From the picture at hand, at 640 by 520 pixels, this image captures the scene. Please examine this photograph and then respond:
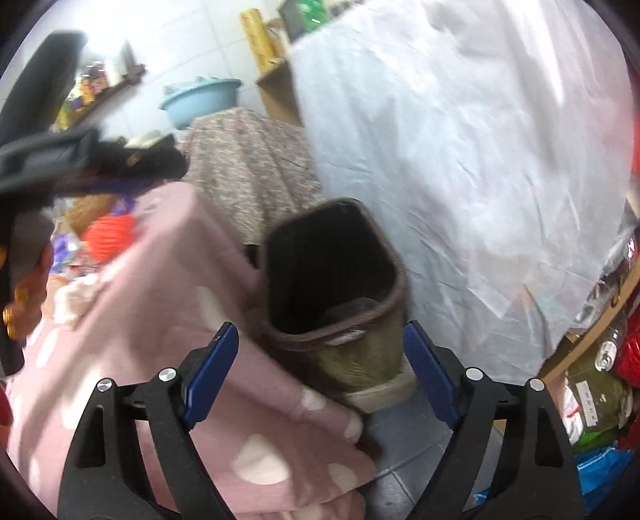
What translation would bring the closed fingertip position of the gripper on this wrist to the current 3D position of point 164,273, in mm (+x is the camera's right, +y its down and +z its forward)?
(-137, -23, 53)

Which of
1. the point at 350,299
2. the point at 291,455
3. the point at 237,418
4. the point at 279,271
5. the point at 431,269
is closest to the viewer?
the point at 237,418

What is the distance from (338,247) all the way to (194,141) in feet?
2.00

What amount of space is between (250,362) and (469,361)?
0.30 metres

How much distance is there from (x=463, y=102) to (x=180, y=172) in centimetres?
26.0

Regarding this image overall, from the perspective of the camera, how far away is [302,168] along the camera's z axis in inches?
35.16

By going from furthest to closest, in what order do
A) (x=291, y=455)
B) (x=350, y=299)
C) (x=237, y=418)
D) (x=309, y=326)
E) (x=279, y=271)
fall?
(x=350, y=299)
(x=309, y=326)
(x=279, y=271)
(x=291, y=455)
(x=237, y=418)

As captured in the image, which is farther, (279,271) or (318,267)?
(318,267)

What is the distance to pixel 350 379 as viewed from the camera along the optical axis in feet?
1.37

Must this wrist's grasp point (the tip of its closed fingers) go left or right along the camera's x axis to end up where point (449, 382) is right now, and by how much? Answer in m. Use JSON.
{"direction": "right", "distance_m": 0.041}

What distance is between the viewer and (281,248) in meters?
0.51

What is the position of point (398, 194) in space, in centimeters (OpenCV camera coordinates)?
(11.8, -9.7, 35.4)

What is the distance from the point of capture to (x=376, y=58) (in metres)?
0.26

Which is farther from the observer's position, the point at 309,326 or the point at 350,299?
the point at 350,299

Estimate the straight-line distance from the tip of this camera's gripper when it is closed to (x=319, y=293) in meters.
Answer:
0.50

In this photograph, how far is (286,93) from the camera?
43.05 inches

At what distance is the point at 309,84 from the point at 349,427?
0.77 meters

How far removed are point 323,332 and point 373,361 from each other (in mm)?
152

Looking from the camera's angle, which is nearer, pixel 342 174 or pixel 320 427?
pixel 320 427

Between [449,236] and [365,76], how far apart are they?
0.28 metres

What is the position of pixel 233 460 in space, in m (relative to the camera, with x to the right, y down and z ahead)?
(-0.082, 0.191, 0.162)

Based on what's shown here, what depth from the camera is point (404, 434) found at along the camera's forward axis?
1.783 feet

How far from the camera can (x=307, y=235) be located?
20.68 inches

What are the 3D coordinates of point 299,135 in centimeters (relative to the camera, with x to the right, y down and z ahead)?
(-8.7, -47.6, 87.2)

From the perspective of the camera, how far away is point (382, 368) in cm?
41.0

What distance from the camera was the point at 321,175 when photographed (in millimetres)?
637

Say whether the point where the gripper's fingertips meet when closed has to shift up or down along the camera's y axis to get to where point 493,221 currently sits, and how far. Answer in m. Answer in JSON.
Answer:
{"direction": "up", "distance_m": 0.073}
